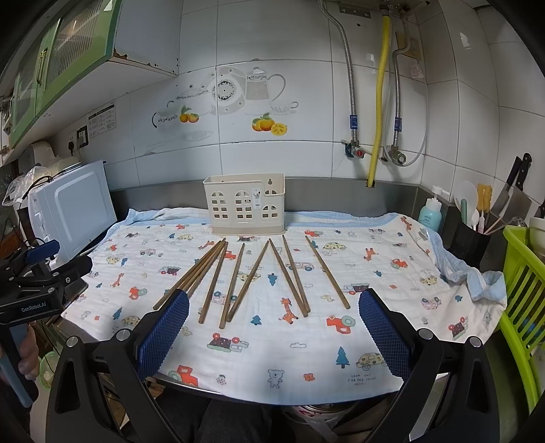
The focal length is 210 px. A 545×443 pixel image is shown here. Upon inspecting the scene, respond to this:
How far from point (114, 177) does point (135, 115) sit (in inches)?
10.32

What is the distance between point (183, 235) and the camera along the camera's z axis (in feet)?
1.774

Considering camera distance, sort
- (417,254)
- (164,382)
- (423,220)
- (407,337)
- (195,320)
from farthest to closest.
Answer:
(423,220), (417,254), (195,320), (164,382), (407,337)

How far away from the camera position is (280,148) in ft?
1.874

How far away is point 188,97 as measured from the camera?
50.2 centimetres

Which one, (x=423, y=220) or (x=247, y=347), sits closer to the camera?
(x=247, y=347)

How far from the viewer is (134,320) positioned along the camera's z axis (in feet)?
0.929

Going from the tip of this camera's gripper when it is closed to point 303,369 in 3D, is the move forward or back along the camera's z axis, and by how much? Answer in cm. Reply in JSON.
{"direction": "forward", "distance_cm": 9.3}

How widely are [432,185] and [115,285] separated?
2.953 feet

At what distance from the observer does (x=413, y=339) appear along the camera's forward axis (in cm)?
6.0

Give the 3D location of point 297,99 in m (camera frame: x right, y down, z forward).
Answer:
(0.072, -0.368, 0.497)

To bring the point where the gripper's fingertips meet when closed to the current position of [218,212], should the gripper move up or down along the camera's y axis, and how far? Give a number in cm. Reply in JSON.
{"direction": "up", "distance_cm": 8.6}

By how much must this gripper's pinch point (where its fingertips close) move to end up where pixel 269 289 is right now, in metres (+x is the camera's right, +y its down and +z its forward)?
(-0.005, 0.066, 0.231)

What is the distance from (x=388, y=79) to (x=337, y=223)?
47.8 cm

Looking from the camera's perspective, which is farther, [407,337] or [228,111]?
[228,111]

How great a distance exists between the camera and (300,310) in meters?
0.318

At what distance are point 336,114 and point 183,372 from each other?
0.668 metres

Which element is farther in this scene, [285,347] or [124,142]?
[124,142]

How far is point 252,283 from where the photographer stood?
0.376 m

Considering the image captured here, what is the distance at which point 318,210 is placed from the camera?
626 mm

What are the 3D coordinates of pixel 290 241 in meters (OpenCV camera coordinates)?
(0.044, 0.024, 0.499)

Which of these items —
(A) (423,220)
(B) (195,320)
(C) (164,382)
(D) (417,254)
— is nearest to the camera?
(C) (164,382)

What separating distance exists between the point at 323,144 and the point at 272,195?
0.235 metres

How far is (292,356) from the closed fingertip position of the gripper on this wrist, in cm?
17.3

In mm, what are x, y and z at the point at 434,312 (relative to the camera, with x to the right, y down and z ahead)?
(290, 143, 269)

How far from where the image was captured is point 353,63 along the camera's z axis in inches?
16.62

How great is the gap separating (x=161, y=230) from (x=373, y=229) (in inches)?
24.36
